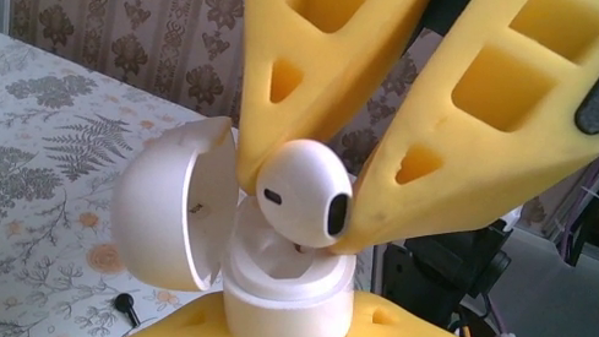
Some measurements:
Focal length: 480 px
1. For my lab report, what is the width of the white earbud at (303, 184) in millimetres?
14 millimeters
